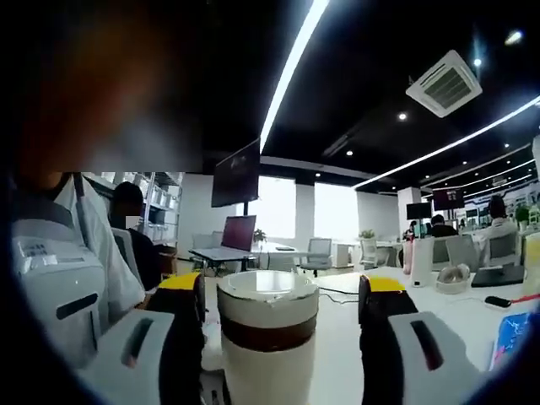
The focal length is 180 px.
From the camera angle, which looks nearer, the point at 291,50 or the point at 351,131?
the point at 291,50

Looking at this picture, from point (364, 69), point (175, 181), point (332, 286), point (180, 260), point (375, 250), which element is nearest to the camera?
point (332, 286)

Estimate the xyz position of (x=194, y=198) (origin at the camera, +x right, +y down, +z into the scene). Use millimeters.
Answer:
(-2224, 57, 4301)

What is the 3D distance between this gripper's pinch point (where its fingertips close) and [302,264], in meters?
3.27

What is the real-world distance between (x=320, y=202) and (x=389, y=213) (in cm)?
271.4

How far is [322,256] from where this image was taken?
3115 mm

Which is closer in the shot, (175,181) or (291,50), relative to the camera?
(291,50)

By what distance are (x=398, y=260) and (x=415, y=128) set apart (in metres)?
2.71

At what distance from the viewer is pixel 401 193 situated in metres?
5.39

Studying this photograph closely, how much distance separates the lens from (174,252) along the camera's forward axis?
250.7 cm

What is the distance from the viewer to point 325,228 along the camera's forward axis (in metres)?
5.29

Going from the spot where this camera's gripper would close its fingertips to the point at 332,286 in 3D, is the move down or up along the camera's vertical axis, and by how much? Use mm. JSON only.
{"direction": "down", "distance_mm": 366}

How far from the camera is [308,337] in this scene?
75mm

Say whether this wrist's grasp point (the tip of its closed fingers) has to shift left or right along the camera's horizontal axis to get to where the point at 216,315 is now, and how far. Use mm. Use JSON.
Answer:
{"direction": "left", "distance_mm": 189}

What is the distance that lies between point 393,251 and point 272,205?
3332 millimetres

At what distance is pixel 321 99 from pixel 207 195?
3549 millimetres

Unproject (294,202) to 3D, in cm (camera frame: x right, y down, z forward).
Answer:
(42.6, 16.2, 520.7)

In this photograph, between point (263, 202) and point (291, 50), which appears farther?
point (263, 202)

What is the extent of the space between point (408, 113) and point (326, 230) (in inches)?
158.28

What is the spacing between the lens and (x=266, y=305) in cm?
7.0

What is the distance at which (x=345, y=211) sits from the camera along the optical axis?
5604mm

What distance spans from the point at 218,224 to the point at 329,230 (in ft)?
10.69

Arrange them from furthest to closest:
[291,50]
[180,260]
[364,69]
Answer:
[180,260] → [364,69] → [291,50]

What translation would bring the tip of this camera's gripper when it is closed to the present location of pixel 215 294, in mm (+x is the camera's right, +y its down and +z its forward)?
(-248, 306, 432)

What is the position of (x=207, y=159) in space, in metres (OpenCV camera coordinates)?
(-1.894, -0.961, 4.340)

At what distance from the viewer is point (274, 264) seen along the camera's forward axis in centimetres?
268.9

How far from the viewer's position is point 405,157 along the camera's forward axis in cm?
362.5
